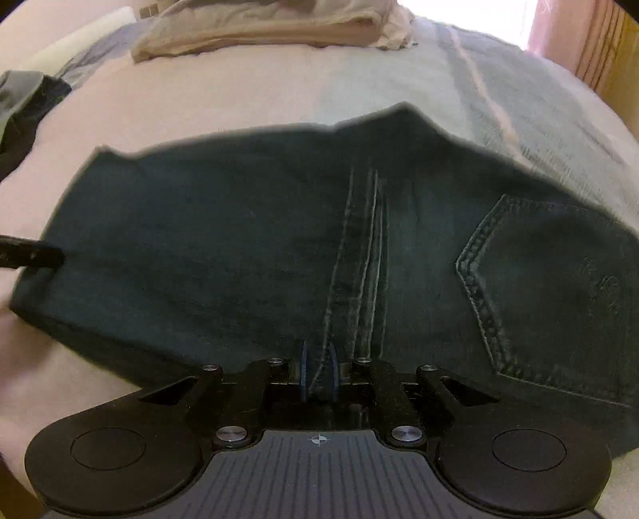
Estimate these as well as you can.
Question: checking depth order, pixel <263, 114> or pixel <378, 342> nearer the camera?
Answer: Pixel <378, 342>

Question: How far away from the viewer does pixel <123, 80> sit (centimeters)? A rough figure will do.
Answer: 49 cm

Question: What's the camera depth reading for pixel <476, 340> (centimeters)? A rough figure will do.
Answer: 15 cm

